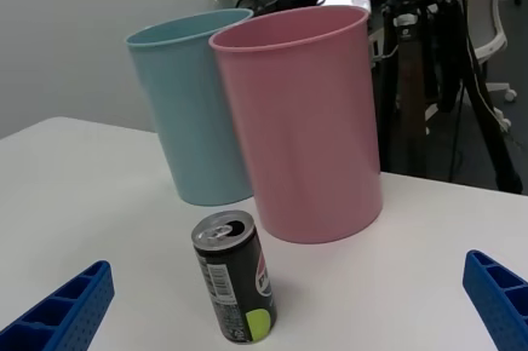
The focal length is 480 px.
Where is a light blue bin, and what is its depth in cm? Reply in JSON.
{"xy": [183, 102], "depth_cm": 55.6}
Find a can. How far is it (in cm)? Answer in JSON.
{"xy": [236, 277], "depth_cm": 37.5}
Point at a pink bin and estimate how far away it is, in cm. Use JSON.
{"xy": [304, 119], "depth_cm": 44.7}
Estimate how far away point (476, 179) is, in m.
2.076
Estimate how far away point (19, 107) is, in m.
1.521
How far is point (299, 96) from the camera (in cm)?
43.7
